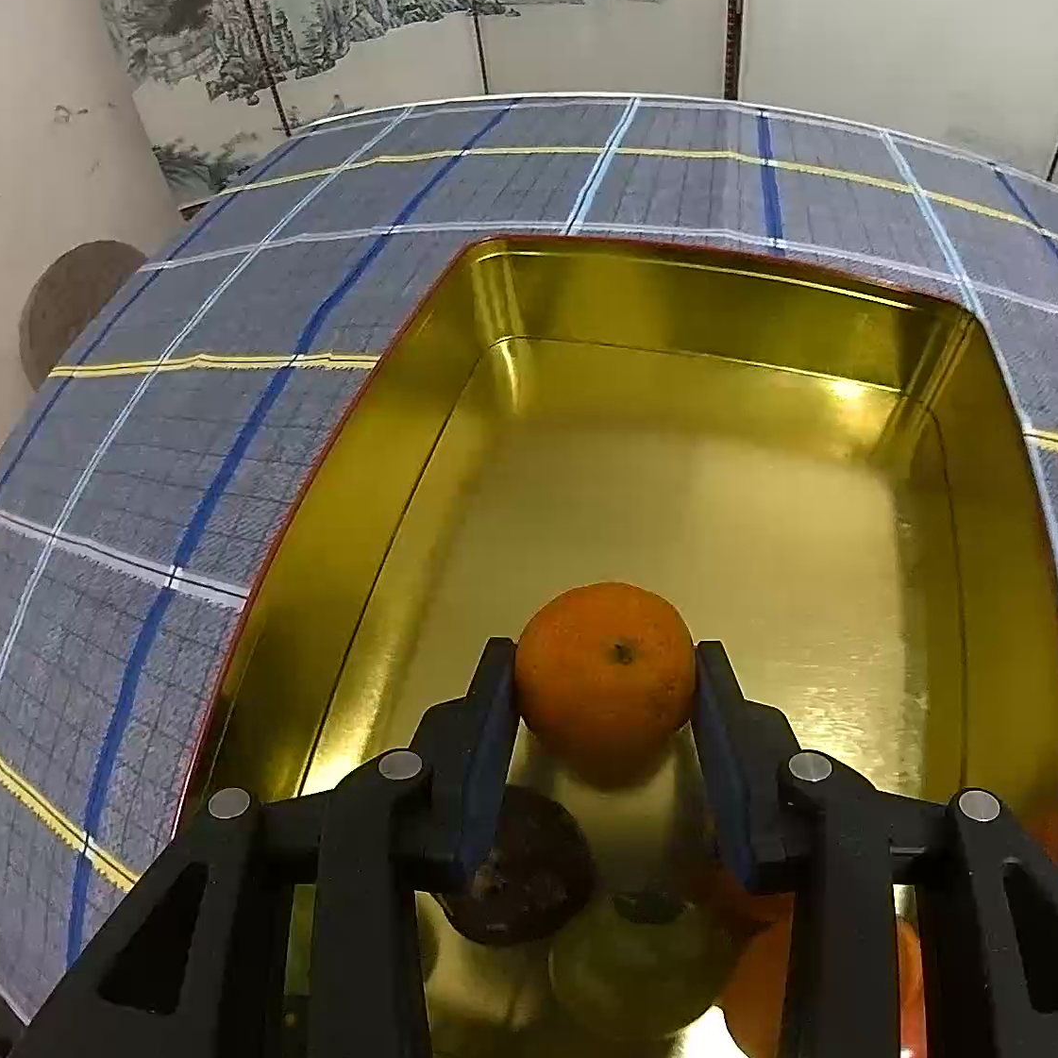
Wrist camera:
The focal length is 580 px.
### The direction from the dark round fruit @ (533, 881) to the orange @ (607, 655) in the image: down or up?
up

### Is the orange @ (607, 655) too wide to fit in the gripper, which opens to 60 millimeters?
no

